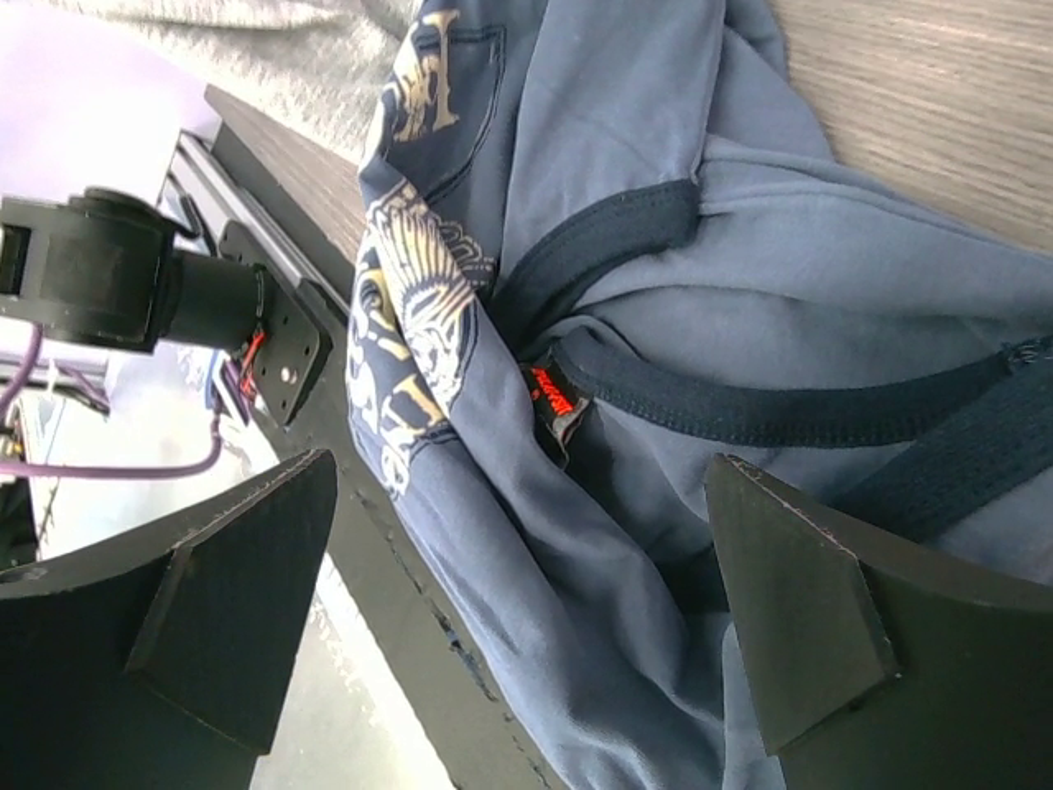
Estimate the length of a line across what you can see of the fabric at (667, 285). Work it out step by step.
True size ≈ 19.1 cm
Edge pixels: (467, 624), (787, 83)
Apparent size = sqrt((787 - 467)^2 + (624 - 83)^2) = 629 px
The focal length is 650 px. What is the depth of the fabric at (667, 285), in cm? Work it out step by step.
Depth = focal length * true size / apparent size = 650 * 19.1 / 629 = 19.7 cm
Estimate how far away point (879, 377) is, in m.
0.155
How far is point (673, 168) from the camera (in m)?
0.182
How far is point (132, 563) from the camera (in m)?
0.082
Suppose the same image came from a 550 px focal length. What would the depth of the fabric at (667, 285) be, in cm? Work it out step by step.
Depth = focal length * true size / apparent size = 550 * 19.1 / 629 = 16.7 cm
